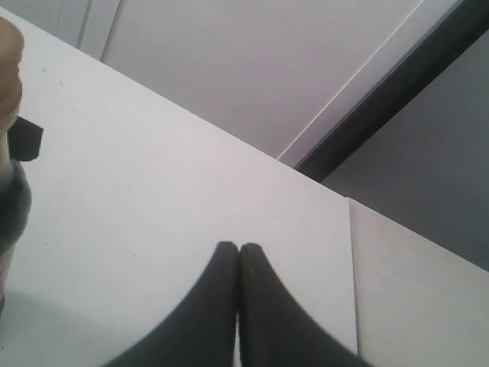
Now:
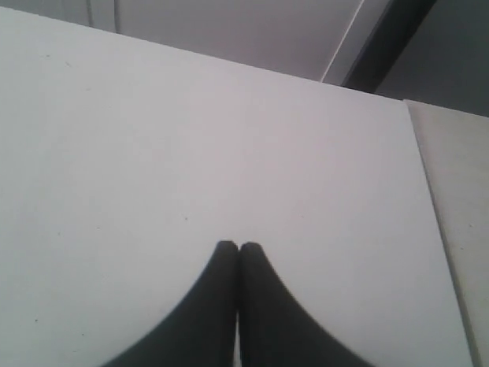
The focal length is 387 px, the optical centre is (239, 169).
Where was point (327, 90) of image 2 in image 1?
[286, 171]
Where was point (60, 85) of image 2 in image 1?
[49, 100]
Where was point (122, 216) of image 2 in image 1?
[76, 238]
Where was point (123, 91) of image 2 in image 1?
[106, 122]
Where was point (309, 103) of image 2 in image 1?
[269, 178]
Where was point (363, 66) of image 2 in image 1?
[316, 157]
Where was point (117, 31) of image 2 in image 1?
[103, 62]
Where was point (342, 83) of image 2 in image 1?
[296, 166]
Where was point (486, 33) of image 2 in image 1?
[421, 159]
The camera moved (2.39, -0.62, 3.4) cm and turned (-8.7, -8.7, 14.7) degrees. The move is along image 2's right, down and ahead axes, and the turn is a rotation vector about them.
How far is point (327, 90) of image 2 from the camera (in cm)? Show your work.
Same point in image 1: (286, 171)
Lens distortion: small
Corrected for the turn = (286, 171) rotated by (8.7, 8.7, -14.7) degrees = (339, 91)
Parallax in x = 339 - 327 = 12 px
Pixels from centre = 339 - 239 = 100 px
Depth = (focal length * move right - pixels from centre * move ahead) / parallax = (387 * 2.39 - 100 * 3.4) / 12 = (924.93 - 340) / 12 = 584.93 / 12 = 48.7 cm
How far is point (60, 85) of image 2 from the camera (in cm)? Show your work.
Same point in image 1: (49, 100)
Lens distortion: small
Corrected for the turn = (49, 100) rotated by (8.7, 8.7, -14.7) degrees = (95, 87)
Parallax in x = 95 - 60 = 35 px
Pixels from centre = 95 - 239 = -144 px
Depth = (focal length * move right - pixels from centre * move ahead) / parallax = (387 * 2.39 - (-144) * 3.4) / 35 = (924.93 - (-489.6)) / 35 = 1414.53 / 35 = 40.4 cm
